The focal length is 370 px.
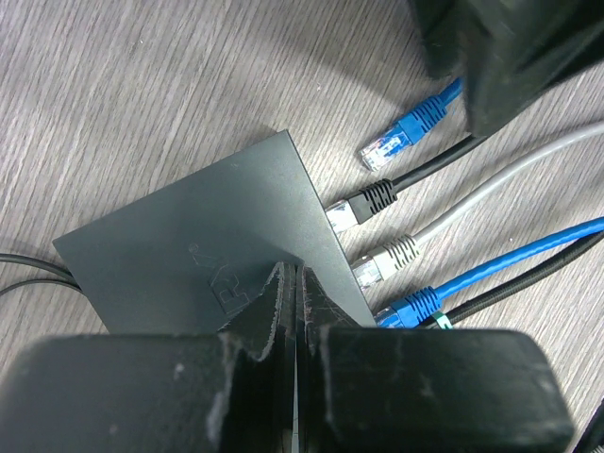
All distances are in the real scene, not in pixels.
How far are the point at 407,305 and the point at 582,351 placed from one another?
0.126 m

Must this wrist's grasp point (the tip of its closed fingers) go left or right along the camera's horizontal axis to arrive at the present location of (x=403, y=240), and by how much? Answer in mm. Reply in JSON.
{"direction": "right", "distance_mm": 49}

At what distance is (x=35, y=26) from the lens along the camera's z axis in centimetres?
14.8

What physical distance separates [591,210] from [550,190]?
29 millimetres

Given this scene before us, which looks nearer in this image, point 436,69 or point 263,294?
point 263,294

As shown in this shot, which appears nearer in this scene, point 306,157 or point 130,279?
point 130,279

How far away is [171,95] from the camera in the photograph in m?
0.160

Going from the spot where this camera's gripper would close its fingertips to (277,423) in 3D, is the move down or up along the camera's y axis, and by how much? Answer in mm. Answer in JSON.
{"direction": "down", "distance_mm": 17}

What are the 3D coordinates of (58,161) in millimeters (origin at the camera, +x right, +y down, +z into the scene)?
(-104, -29, 157)

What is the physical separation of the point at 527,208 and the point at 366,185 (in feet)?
0.292

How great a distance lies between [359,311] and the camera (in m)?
0.161

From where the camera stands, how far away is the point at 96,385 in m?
0.031

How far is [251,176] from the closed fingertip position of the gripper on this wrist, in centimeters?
4.2

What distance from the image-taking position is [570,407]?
0.218m

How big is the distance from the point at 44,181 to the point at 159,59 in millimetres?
72

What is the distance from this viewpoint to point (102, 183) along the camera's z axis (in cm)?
16.1

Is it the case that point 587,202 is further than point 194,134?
Yes

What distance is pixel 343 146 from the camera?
0.174 meters

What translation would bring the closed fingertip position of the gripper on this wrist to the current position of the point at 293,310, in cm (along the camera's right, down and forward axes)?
(0.1, 0.3, -5.3)

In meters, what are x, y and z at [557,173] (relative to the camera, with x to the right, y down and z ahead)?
(0.134, -0.029, 0.193)

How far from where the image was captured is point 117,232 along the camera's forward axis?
0.141 metres

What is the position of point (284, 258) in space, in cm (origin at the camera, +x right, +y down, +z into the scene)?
(-0.8, 1.2, 15.2)

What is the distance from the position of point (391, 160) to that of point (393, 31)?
5.9 centimetres

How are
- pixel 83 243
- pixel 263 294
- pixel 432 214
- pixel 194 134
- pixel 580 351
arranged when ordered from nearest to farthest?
pixel 263 294 → pixel 83 243 → pixel 194 134 → pixel 432 214 → pixel 580 351

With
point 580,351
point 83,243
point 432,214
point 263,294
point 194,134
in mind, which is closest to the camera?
point 263,294

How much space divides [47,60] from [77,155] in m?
0.039

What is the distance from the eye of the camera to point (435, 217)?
0.611 feet
